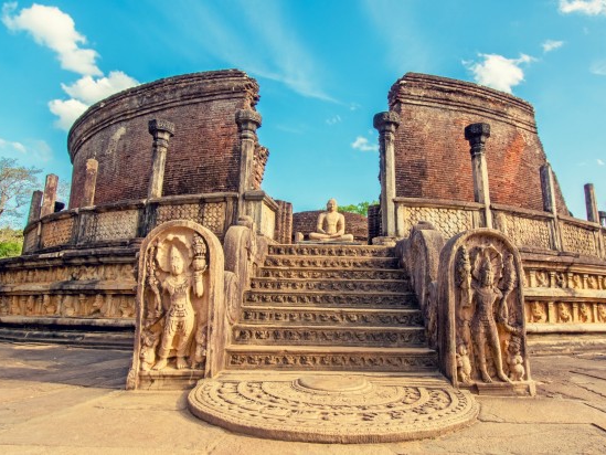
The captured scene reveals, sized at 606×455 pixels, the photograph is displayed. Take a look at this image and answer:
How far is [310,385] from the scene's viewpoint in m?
2.92

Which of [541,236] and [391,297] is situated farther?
[541,236]

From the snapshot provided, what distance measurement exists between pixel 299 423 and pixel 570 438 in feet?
5.08

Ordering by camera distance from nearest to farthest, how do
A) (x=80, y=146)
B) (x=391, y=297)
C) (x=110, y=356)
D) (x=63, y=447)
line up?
(x=63, y=447), (x=391, y=297), (x=110, y=356), (x=80, y=146)

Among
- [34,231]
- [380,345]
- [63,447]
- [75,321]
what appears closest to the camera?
[63,447]

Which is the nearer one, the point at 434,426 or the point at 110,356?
the point at 434,426

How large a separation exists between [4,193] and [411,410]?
38.6 meters

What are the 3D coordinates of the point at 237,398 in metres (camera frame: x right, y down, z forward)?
(-0.46, 1.21, 2.80)

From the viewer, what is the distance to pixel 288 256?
5.83 meters

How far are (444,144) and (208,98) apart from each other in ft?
29.1

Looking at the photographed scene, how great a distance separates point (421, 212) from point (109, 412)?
607cm

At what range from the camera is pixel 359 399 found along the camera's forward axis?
2.70 metres

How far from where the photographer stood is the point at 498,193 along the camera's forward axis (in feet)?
45.6

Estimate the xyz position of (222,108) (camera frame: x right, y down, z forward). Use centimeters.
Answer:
(-289, -432, 1438)

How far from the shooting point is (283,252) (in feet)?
20.2

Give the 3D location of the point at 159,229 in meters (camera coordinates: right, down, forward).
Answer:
(-1.30, 0.01, 3.66)

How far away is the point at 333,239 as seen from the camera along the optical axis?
8.95 metres

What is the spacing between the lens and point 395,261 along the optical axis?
5.64 metres

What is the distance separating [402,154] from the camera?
13.9 metres

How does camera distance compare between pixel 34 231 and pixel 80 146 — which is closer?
pixel 34 231

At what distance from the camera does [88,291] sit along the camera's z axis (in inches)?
282

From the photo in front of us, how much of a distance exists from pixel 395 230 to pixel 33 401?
5733mm

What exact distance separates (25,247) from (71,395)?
9.85 metres
